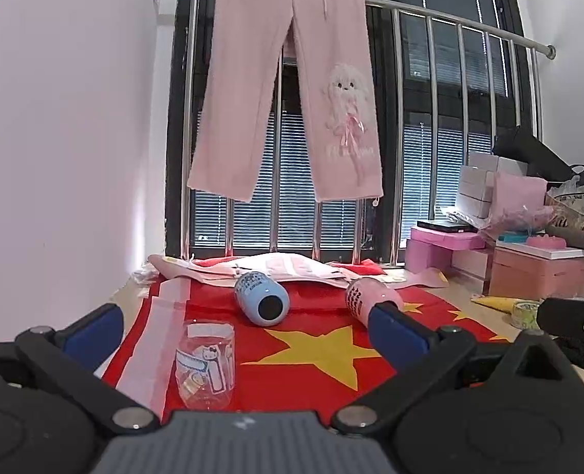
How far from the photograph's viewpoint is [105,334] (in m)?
0.12

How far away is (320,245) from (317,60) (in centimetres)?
56.9

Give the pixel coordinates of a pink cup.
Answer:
(368, 296)

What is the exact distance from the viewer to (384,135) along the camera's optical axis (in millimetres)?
1176

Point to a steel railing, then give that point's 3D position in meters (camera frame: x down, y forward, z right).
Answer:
(395, 5), at (-0.750, 1.069, 0.364)

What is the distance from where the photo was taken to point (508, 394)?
64mm

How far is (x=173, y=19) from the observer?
1.06 meters

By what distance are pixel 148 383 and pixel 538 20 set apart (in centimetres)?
186.9

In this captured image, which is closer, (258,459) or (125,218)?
(258,459)

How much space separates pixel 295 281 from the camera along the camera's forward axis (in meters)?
0.92

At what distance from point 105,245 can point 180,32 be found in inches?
28.90

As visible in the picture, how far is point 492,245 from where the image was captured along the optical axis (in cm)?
93.0

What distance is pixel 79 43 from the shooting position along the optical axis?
0.49 metres

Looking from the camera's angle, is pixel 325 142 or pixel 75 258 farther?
pixel 325 142

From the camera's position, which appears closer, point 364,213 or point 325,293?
point 325,293

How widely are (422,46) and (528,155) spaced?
0.52 m

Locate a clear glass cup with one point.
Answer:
[206,365]

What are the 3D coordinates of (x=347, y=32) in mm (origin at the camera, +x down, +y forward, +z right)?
(-597, 1010, 177)

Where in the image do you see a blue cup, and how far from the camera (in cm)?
(262, 298), 64.2 cm

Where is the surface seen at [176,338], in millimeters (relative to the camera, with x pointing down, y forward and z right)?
(164, 578, -180)

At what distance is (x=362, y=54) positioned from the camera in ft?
3.36

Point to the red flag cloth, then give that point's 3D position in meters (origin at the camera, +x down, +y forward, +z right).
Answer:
[311, 362], at (0.176, 0.518, 0.030)
